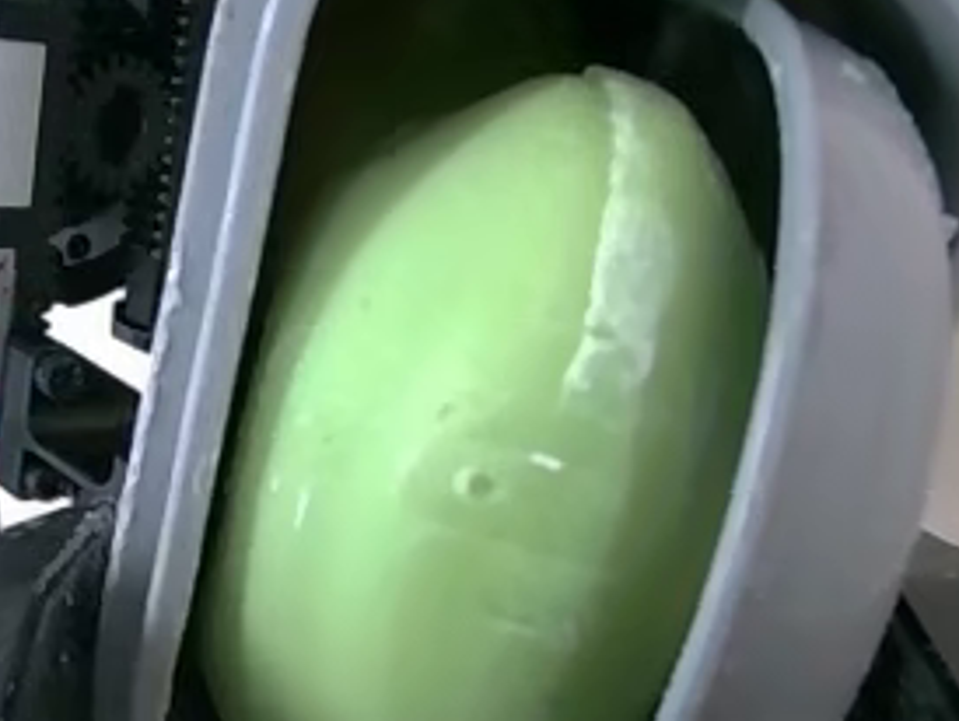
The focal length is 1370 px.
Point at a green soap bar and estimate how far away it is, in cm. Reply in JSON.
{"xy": [495, 509], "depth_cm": 6.0}
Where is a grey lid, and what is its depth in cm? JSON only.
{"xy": [845, 334], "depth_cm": 6.0}
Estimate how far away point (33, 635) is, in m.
0.070
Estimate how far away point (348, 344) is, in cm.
6.7
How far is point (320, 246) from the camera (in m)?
0.068
